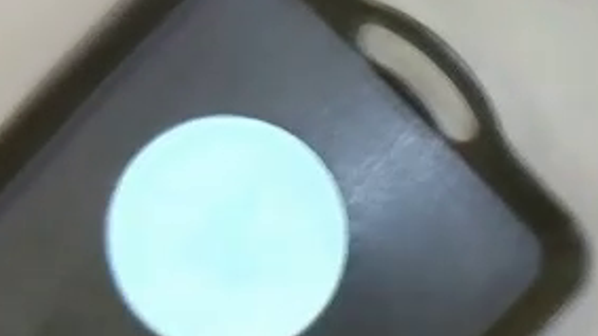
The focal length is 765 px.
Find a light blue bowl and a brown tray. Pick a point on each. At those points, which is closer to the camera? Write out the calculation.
Light blue bowl: at (227, 235), depth ≈ 36.1 cm
Brown tray: at (468, 282), depth ≈ 42.0 cm
Comparison: 36.1 < 42.0
Closer to the camera: light blue bowl
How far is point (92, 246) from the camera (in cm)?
41.0
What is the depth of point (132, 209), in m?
0.36
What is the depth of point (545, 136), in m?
0.43
